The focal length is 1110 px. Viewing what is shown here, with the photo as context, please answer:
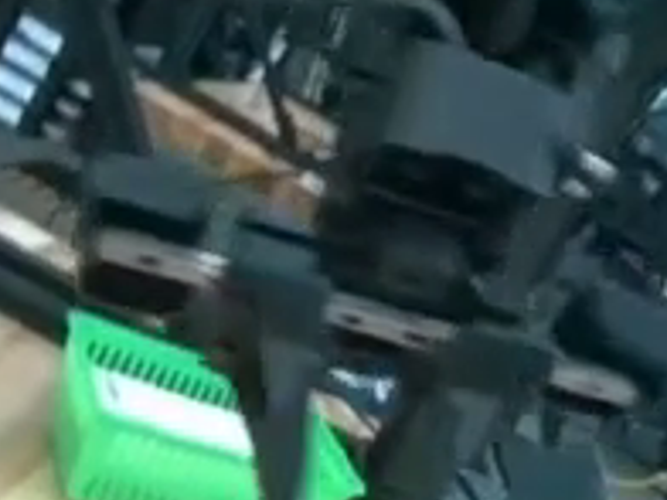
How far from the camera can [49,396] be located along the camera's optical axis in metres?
0.667

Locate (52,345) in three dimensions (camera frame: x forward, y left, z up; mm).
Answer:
(735, 166, -60)

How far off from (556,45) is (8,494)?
342mm

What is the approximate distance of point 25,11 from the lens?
71.3cm

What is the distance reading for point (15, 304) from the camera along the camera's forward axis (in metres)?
0.741

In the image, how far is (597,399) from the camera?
35.7cm

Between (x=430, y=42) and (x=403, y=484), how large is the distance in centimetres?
42.3

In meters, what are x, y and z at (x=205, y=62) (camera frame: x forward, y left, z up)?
(2.077, 0.209, 0.329)

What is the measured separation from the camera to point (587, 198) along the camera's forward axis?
0.330 meters

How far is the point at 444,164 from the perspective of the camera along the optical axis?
31.3cm

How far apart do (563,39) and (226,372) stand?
15.2 centimetres

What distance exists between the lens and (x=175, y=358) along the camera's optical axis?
0.658 meters

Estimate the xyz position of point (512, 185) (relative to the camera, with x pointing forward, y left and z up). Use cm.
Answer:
(31.2, -5.1, 1.8)

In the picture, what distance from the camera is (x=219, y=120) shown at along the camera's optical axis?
189.7 centimetres

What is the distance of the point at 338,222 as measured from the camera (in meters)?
0.339
